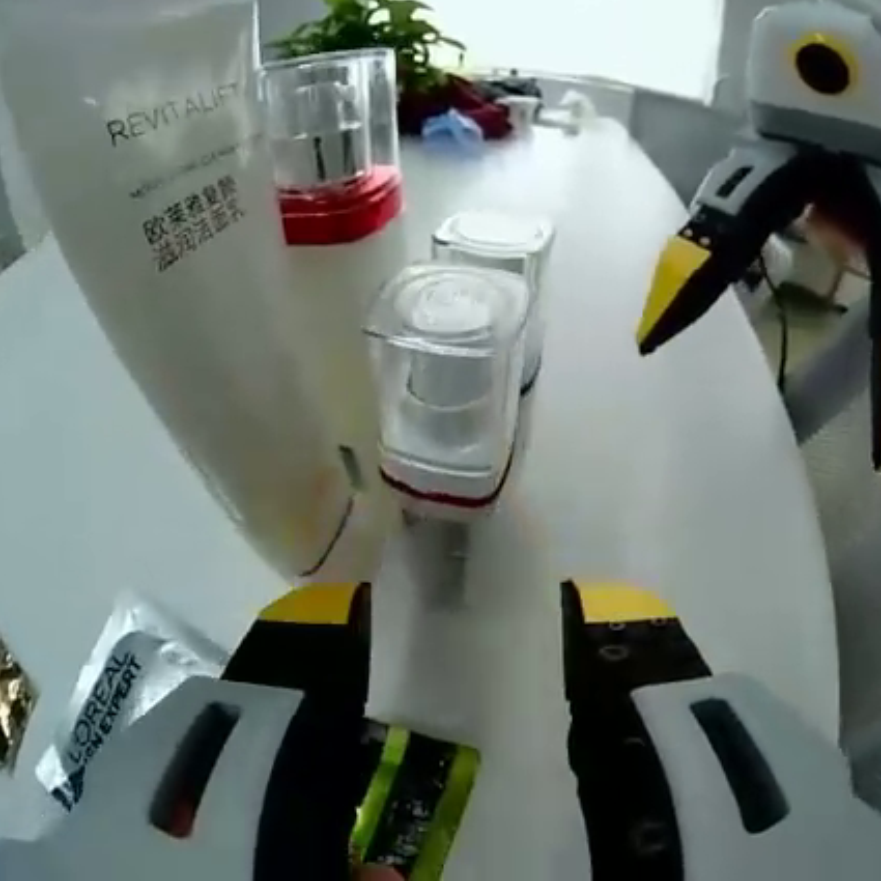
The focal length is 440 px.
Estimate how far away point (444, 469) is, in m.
0.087
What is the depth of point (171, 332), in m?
0.063
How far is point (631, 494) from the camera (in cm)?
18.8
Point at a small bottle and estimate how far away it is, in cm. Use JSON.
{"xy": [444, 330], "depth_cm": 7.3}
